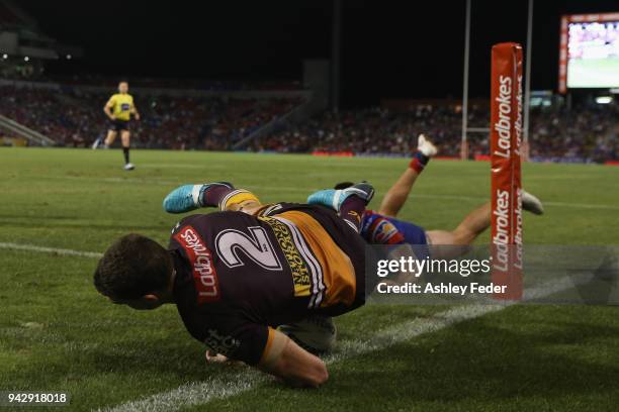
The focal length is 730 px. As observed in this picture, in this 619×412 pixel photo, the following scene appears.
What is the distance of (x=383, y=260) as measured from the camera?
3.99 meters

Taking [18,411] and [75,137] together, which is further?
[75,137]

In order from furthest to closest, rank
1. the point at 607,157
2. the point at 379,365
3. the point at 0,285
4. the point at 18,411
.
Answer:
the point at 607,157, the point at 0,285, the point at 379,365, the point at 18,411

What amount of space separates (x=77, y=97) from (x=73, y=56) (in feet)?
21.1

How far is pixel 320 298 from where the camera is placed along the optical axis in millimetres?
2957

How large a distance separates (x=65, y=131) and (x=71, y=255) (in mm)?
48849

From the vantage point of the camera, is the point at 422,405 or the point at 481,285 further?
the point at 481,285

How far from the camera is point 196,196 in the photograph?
411cm

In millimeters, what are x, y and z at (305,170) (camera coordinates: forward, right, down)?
(20453, -99, -1007)

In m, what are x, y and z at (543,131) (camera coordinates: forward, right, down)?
(45.44, 14.58, -4.63)

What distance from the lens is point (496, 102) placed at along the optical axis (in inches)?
151

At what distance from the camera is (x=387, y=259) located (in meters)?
4.16

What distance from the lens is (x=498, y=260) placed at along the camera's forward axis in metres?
4.01

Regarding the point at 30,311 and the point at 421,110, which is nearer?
the point at 30,311

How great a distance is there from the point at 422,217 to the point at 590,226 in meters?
1.96

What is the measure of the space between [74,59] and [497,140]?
6469 cm

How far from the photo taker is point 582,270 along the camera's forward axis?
5668mm

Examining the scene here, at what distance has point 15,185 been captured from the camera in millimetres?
12094

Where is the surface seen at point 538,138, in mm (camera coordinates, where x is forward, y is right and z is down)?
(44719, 14041, -4123)

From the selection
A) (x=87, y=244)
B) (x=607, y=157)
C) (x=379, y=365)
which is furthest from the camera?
(x=607, y=157)

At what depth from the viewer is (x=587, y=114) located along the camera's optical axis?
45.7 m

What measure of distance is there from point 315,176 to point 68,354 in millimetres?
14344

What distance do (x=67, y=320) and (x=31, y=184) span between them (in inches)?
366
